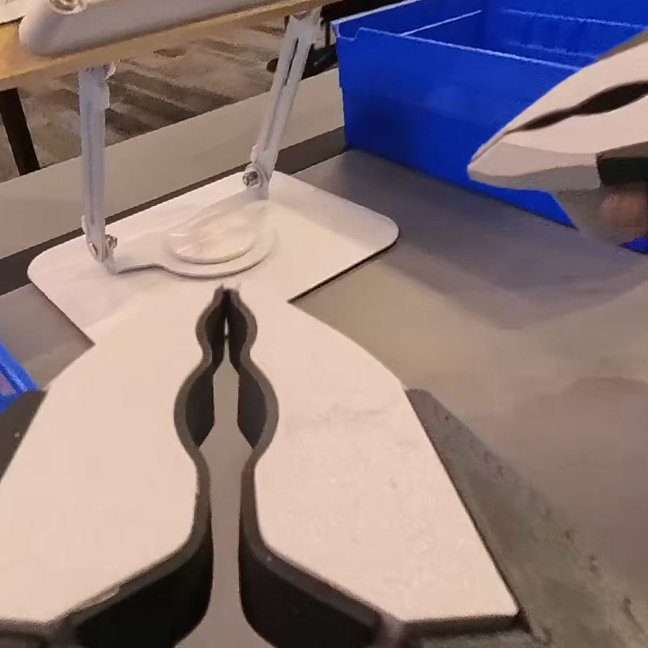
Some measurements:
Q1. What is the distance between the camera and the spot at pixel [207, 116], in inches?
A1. Around 25.0 in

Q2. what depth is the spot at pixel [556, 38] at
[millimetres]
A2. Around 592 mm

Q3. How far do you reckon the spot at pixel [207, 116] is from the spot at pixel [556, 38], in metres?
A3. Around 0.335 m

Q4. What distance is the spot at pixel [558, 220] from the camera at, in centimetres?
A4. Around 44.4 cm

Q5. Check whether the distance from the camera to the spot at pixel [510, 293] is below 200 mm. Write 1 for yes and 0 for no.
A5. 0

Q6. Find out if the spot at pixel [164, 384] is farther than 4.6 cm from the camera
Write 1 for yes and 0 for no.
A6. 1

